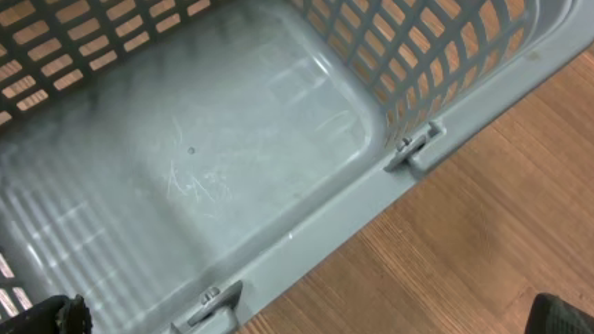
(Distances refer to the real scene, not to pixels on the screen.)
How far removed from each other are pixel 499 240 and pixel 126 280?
37.1 cm

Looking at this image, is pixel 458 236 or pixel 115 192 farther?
pixel 458 236

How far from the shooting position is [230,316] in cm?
15.6

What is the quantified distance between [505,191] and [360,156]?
0.172 metres

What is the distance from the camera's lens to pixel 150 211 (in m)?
0.416

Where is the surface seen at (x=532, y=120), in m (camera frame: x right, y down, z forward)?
(0.274, -0.054, 0.513)

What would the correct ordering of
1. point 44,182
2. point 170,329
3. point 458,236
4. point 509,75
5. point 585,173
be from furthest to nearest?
point 585,173 > point 458,236 > point 44,182 > point 509,75 > point 170,329

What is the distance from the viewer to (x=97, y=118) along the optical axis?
43.1 centimetres

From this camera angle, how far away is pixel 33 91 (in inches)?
15.77

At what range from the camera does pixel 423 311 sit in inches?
17.16

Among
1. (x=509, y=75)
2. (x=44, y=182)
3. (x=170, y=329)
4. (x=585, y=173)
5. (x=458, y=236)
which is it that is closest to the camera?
(x=170, y=329)

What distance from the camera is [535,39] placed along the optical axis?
20.7cm

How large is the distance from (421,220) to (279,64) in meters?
0.219

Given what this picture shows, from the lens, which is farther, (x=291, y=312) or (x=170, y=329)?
(x=291, y=312)

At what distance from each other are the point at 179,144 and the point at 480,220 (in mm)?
319

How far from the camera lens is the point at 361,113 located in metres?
0.458

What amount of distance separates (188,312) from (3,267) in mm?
295

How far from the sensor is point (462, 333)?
0.433m

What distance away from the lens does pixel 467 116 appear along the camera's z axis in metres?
0.185

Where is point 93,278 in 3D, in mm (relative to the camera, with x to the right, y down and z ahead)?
(-180, 98, 397)

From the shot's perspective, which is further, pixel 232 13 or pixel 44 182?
pixel 232 13

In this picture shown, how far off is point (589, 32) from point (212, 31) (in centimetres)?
35.4

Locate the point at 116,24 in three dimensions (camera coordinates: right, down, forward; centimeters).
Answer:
(-16.3, -12.9, 40.2)
